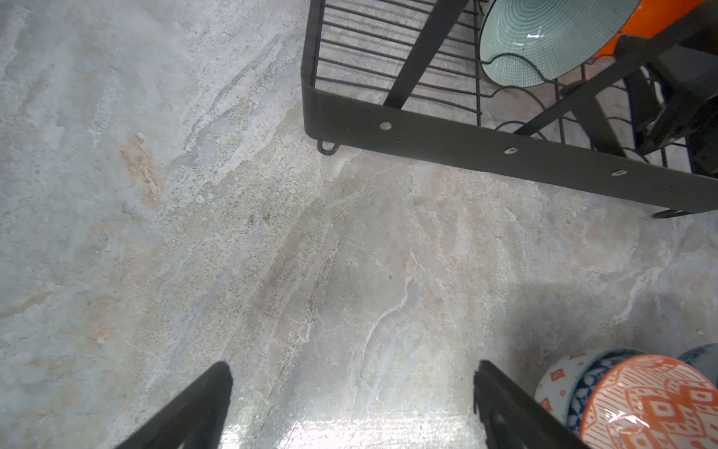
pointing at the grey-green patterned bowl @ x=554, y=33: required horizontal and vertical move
7.5 inches right, then 5.3 inches up

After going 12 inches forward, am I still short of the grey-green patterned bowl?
no

